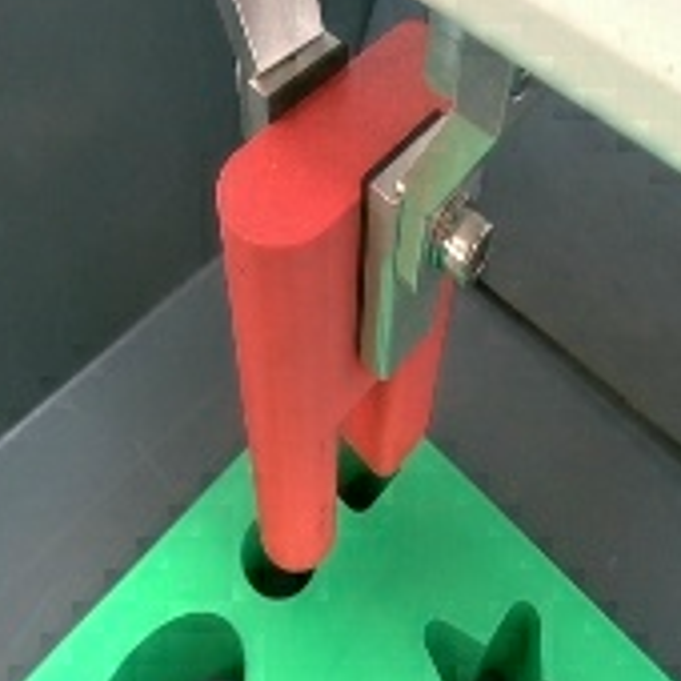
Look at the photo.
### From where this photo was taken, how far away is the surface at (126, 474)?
The camera is 28.1cm from the surface at (126, 474).

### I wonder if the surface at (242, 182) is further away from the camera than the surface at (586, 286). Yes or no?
No

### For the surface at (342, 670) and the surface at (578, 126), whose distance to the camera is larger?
I think the surface at (578, 126).

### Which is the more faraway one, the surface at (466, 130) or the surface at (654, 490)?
The surface at (654, 490) is further away.

